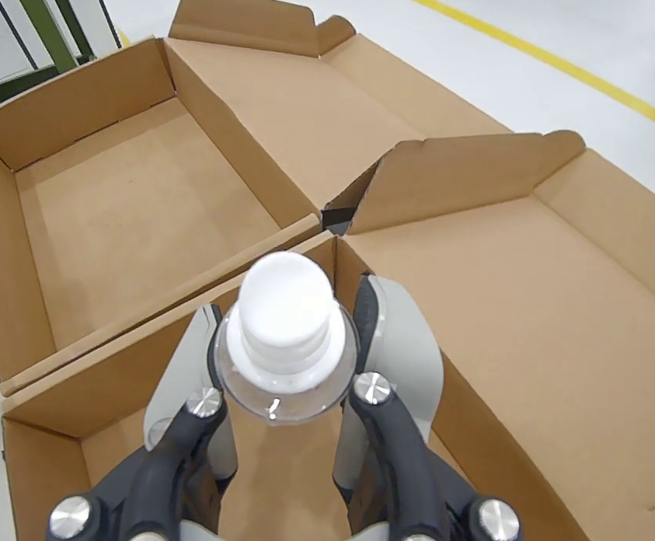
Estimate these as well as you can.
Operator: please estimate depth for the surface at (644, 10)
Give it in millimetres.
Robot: Roughly 1907 mm.
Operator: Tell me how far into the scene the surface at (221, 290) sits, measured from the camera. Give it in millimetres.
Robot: It's roughly 209 mm from the lens.
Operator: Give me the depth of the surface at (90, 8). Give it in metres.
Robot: It's roughly 1.51 m from the lens.
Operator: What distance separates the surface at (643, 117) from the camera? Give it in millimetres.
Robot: Looks like 1378 mm.
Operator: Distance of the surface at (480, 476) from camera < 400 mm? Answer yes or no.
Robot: yes
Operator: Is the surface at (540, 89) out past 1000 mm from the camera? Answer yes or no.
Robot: yes
